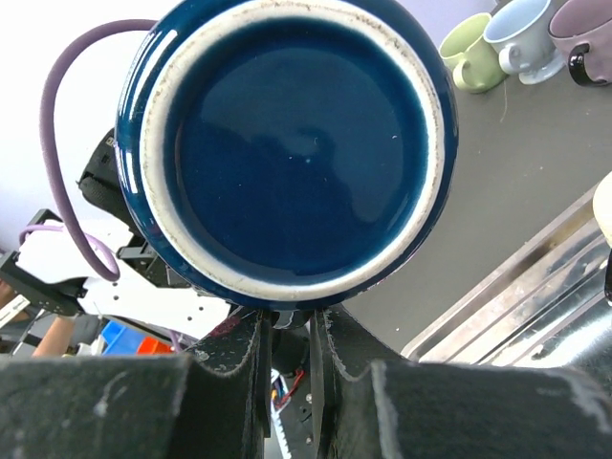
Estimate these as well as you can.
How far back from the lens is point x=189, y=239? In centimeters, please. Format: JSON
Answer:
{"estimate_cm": 9.5}
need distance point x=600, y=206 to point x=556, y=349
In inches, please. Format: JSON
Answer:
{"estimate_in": 5.4}
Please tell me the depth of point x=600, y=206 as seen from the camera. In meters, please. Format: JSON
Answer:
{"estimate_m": 0.296}
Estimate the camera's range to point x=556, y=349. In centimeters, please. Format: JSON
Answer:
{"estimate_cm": 34.3}
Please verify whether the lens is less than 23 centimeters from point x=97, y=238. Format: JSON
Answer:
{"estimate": false}
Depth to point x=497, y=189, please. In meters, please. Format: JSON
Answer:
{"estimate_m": 0.489}
